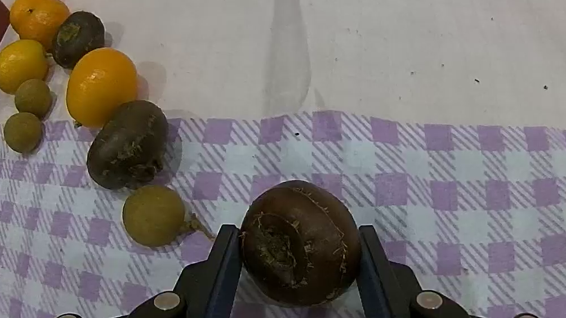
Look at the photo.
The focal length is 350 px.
Prompt: Let's figure out how wide the brown fruit at pixel (299, 247) is.
A. 1.9cm
B. 7.0cm
C. 3.7cm
Response: C. 3.7cm

Prompt: Hey, which is nearer the camera, the brown fruit at pixel (299, 247) or the orange at pixel (102, 80)?
A. the orange
B. the brown fruit
Response: B. the brown fruit

